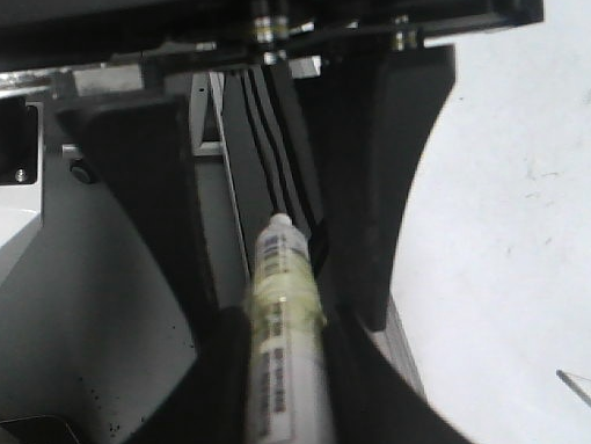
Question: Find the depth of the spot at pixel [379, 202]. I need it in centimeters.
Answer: 15.0

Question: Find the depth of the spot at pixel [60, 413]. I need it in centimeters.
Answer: 120.8

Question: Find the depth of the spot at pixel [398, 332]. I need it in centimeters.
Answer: 33.2

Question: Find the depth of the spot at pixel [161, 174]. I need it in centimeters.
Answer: 11.9

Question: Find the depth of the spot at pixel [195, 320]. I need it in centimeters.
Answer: 12.7

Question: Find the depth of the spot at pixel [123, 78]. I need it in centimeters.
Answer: 11.5

